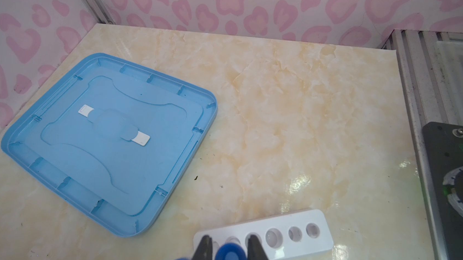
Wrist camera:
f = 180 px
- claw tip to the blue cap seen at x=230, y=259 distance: 0.4 in
